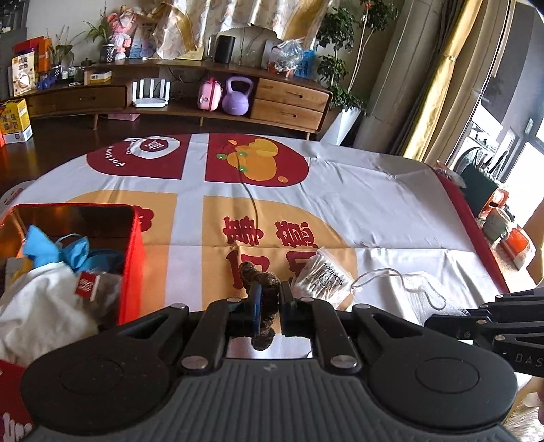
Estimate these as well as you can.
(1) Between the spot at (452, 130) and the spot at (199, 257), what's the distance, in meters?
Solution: 1.993 meters
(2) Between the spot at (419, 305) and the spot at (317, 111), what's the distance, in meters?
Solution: 1.704 meters
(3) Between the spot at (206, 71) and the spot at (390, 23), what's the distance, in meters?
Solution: 1.440 meters
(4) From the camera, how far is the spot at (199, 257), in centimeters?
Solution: 29.1 centimeters
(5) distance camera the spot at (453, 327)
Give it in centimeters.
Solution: 13.7 centimeters
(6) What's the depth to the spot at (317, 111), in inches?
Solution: 63.7 inches
